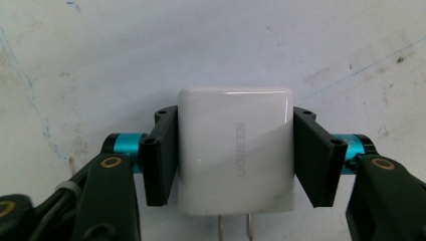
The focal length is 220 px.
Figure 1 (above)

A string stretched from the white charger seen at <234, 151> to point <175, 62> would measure 55 millimetres.
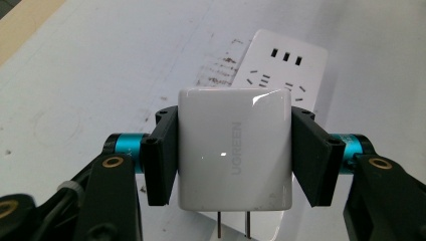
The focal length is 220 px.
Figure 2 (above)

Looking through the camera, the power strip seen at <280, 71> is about 236 millimetres away.
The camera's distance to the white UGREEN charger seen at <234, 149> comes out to 90 millimetres.
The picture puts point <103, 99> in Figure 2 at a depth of 257 millimetres.
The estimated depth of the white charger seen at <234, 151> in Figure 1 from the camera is 83 millimetres.
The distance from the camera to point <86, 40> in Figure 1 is 106 millimetres.
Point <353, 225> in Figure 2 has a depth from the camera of 69 millimetres.
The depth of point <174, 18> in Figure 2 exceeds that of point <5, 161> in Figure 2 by 78 millimetres.
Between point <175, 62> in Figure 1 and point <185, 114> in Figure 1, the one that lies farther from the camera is point <175, 62> in Figure 1.
